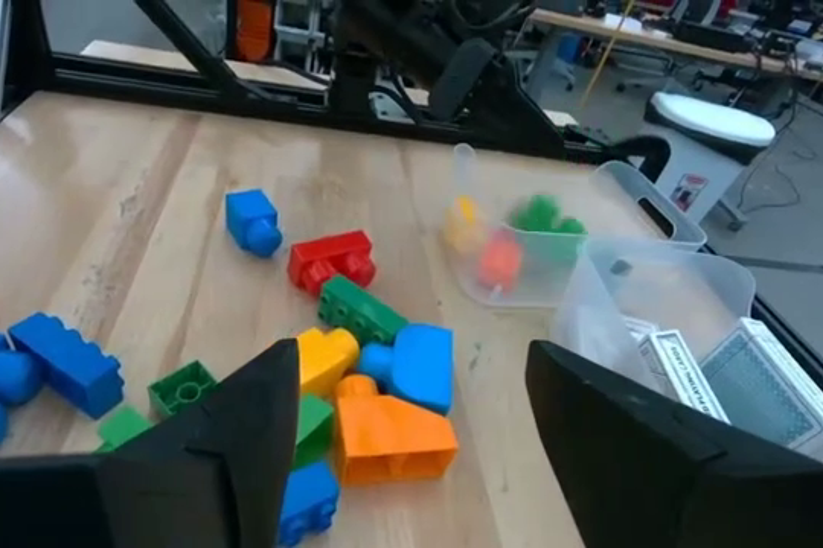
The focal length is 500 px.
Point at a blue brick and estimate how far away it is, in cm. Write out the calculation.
Location: (83, 378)
Endpoints: (50, 384), (83, 340)
Size in the image = √((83 − 50)² + (384 − 340)²) = 55 px
Real size ≈ 3.0 cm
Depth = focal length × real size ÷ size in the image = 500 × 3.0 ÷ 55 = 27.3 cm
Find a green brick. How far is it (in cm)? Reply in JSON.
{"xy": [177, 388], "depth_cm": 28.1}
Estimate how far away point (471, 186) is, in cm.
44.3
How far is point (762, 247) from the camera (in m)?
2.423
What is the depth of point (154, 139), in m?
0.514
